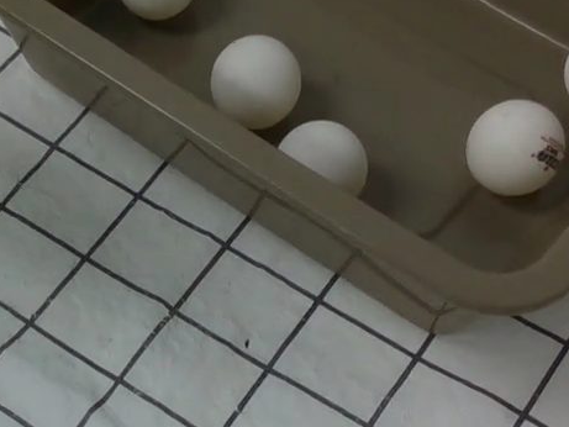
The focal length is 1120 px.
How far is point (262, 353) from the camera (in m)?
0.468
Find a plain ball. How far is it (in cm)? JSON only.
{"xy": [258, 84], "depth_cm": 49.4}
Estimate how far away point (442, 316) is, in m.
0.444
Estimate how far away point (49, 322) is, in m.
0.476
